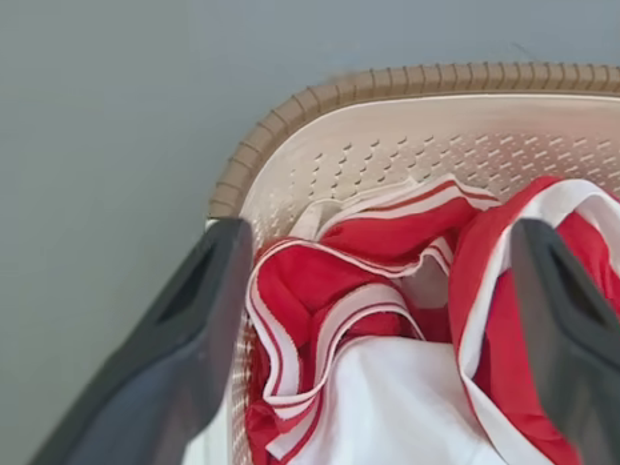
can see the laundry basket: true
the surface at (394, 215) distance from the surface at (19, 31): 23.4 cm
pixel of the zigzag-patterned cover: no zigzag-patterned cover visible
